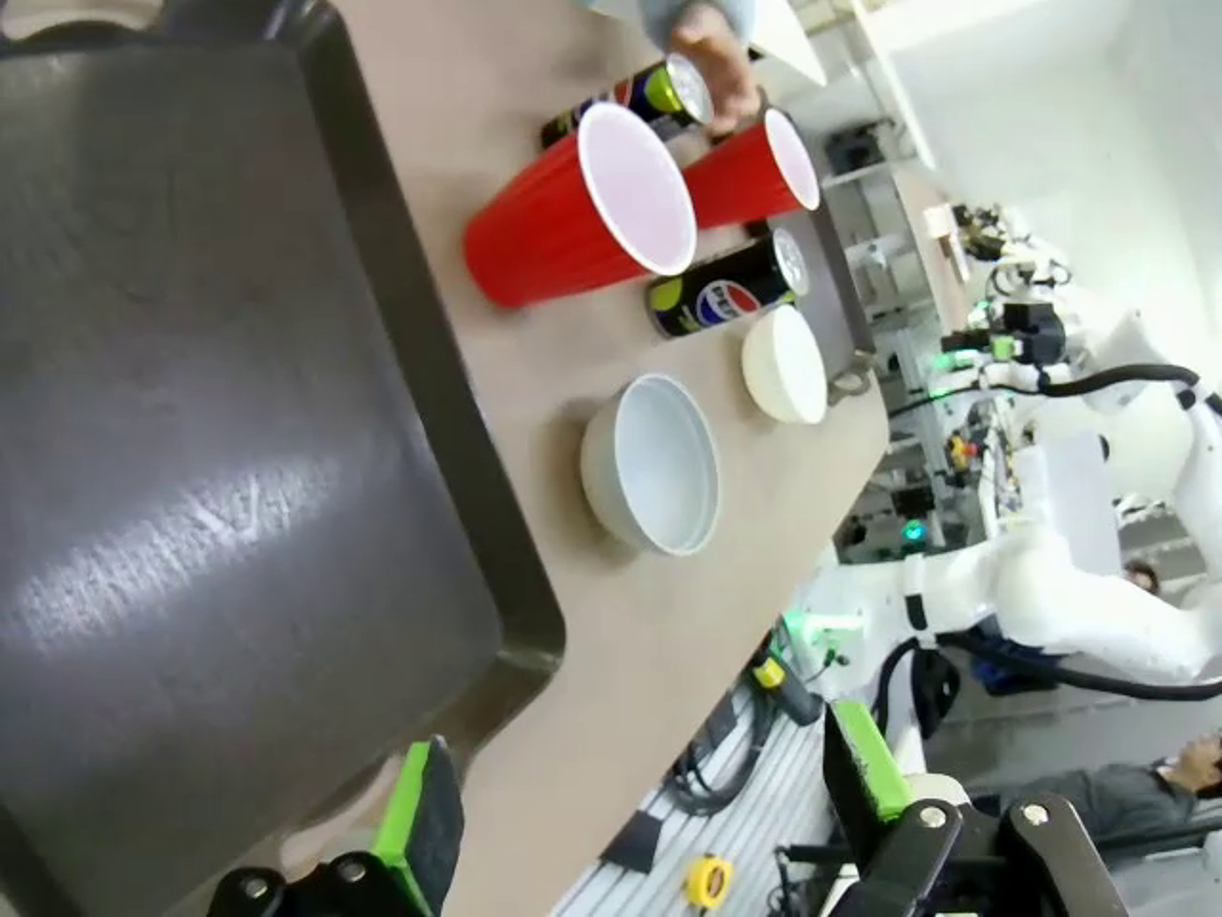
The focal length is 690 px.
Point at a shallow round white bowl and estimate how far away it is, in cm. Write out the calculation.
Location: (655, 465)
Opposite edges: (649, 373), (649, 551)
Size in pixels = 551 − 373 = 178 px
True size ≈ 11.1 cm
Depth = focal length × true size / size in pixels = 690 × 11.1 / 178 = 43.0 cm
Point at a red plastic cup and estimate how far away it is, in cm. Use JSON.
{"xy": [554, 218], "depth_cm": 32.2}
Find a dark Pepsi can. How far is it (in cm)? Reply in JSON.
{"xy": [724, 293], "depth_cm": 48.1}
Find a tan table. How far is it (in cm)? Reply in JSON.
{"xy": [638, 633], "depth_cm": 43.6}
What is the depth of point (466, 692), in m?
0.319
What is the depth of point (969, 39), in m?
3.472
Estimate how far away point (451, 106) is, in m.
0.386
